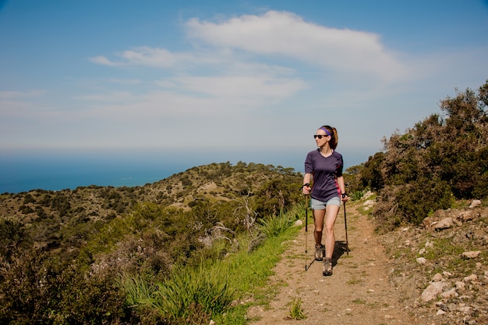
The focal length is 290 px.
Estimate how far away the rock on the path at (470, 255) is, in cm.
442.6
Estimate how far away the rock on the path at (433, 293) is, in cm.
391.0
